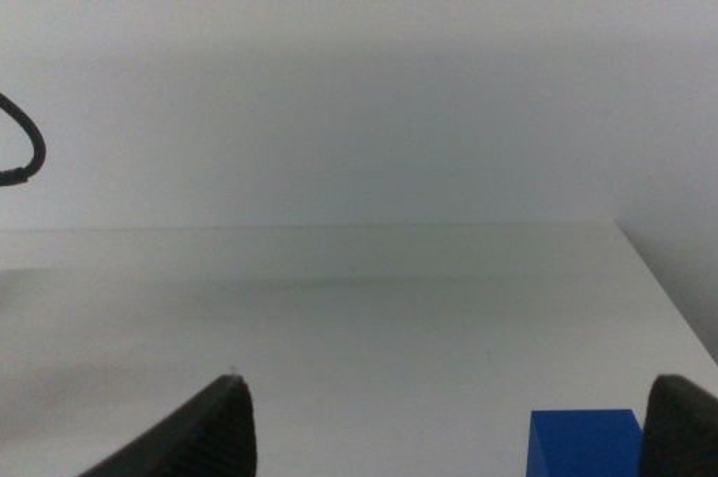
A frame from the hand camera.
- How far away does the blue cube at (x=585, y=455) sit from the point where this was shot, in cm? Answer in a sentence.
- The blue cube at (x=585, y=455) lies at roughly 28.1 cm from the camera.
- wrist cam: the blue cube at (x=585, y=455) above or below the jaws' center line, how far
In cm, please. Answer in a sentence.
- In the gripper frame, the vertical correction needed to align with the blue cube at (x=585, y=455) is 10.7 cm down.
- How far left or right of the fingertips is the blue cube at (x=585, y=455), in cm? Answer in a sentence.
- I need to move sideways to line up with the blue cube at (x=585, y=455), and the move is 6.9 cm to the right.
